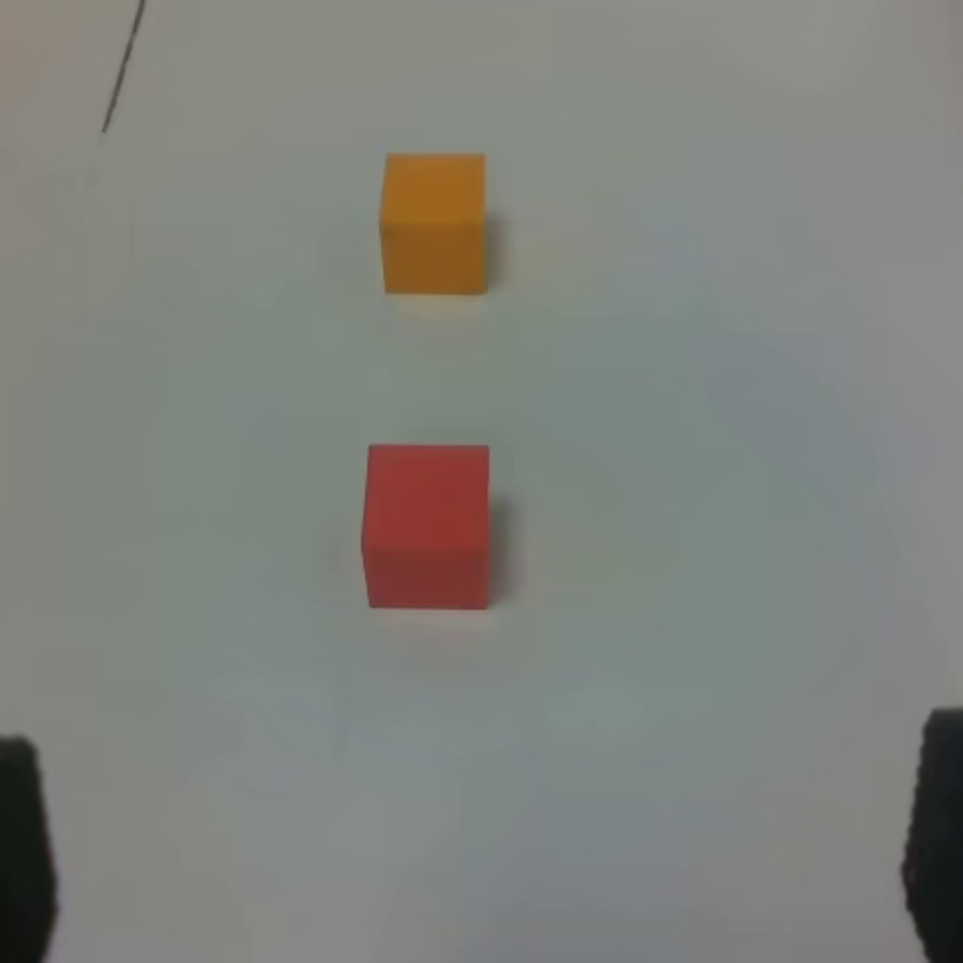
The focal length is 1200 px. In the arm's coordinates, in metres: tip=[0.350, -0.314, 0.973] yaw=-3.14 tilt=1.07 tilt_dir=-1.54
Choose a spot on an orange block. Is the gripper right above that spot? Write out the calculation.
Orange block: pixel (436, 223)
Going straight down, the gripper lands: below the picture
Error right in the picture ~ -0.005 m
Error up in the picture ~ 0.327 m
Picture right, in the arm's axes = (cos(yaw), sin(yaw)) = (cos(-3.14), sin(-3.14)) = (-1.000, -0.002)
Picture up, in the arm's axes = (-sin(yaw), cos(yaw)) = (0.002, -1.000)
Move = error right * picture right + error up * picture up = -0.005 * (-1.000, -0.002) + 0.327 * (0.002, -1.000) = (0.006, -0.327) m
Goal = tip + move = (0.350, -0.314) + (0.006, -0.327) = (0.356, -0.641) m
Distance to move = sqrt(0.006**2 + (-0.327)**2) = 0.327 m
Lined up (within 0.02 m)? 0.327 >= 0.02, so no
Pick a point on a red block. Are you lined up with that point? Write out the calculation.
Red block: pixel (428, 526)
Going straight down, the gripper lands: below the picture
Error right in the picture ~ -0.011 m
Error up in the picture ~ 0.182 m
Picture right, in the arm's axes = (cos(yaw), sin(yaw)) = (cos(-3.14), sin(-3.14)) = (-1.000, -0.002)
Picture up, in the arm's axes = (-sin(yaw), cos(yaw)) = (0.002, -1.000)
Move = error right * picture right + error up * picture up = -0.011 * (-1.000, -0.002) + 0.182 * (0.002, -1.000) = (0.011, -0.182) m
Goal = tip + move = (0.350, -0.314) + (0.011, -0.182) = (0.361, -0.496) m
Distance to move = sqrt(0.011**2 + (-0.182)**2) = 0.182 m
Lined up (within 0.02 m)? 0.182 >= 0.02, so no
